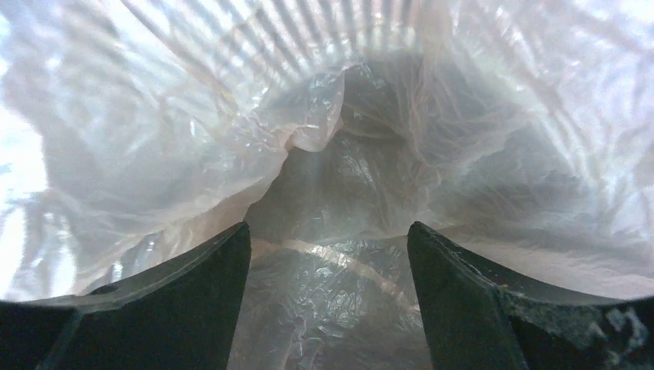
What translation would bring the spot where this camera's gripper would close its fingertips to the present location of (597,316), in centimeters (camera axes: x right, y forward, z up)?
(3.6, -10.5, 0.1)

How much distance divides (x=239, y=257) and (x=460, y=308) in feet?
0.269

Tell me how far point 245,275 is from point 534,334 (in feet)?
0.362

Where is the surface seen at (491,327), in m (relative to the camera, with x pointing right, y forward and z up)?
(0.035, 0.072, -0.030)

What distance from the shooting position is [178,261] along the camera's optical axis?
98mm

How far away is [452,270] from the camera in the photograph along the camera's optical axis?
95mm

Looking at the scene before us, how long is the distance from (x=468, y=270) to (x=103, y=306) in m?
0.082

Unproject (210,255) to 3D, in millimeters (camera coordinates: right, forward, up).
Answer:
(-37, 102, -20)

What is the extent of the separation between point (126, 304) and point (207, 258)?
0.126ft

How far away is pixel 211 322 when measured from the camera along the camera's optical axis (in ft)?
0.332

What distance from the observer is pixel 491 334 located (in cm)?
7.2

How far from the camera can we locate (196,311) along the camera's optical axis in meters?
0.090

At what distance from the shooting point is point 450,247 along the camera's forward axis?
108mm

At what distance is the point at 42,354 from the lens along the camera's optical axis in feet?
0.155

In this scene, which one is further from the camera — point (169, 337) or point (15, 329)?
point (169, 337)

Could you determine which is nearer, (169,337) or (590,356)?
(590,356)

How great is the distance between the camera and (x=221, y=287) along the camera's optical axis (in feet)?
0.362

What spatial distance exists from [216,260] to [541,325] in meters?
0.088

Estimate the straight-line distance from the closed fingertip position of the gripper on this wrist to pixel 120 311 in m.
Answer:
0.098

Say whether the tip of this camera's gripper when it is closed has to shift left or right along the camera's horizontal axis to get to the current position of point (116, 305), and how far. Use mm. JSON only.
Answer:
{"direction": "left", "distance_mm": 37}

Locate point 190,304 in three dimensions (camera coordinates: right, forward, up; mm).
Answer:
(-37, 87, -31)

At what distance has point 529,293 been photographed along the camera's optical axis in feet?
0.229

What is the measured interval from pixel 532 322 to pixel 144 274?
9.1cm
